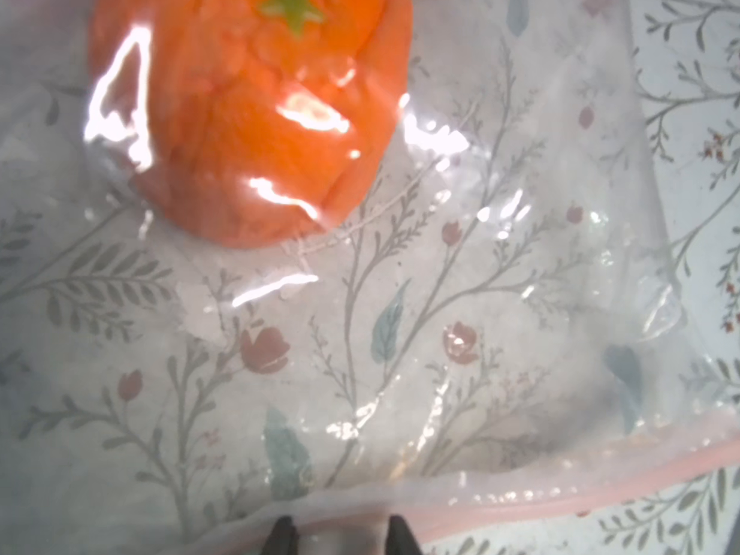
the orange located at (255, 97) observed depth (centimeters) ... 8
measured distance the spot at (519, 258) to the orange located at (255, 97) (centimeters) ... 9
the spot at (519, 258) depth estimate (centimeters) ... 13
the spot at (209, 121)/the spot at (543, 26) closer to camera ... spot at (209, 121)
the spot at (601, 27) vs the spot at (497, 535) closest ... spot at (497, 535)
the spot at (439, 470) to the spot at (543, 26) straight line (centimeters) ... 15
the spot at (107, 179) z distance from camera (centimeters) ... 10
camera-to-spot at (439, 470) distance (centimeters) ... 11
